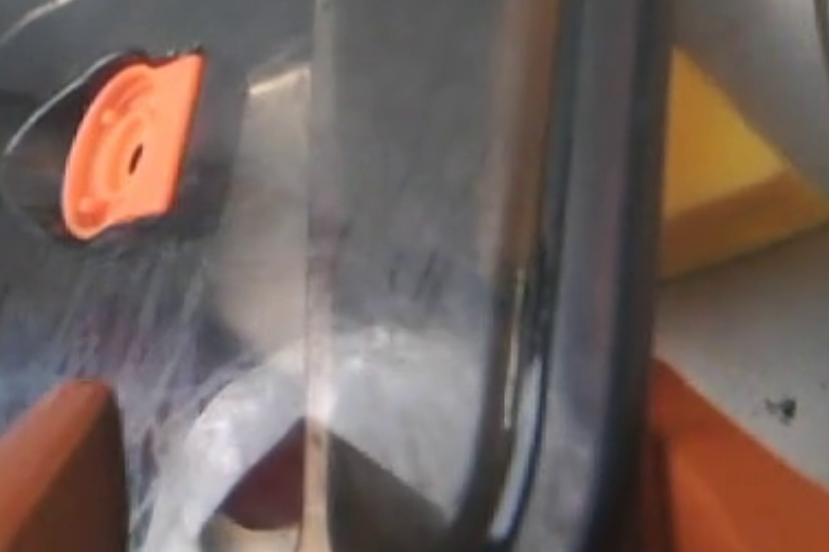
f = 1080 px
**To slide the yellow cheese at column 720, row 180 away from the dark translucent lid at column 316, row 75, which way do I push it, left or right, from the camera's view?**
right

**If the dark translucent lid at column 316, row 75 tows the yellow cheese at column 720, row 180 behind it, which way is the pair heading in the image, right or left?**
left

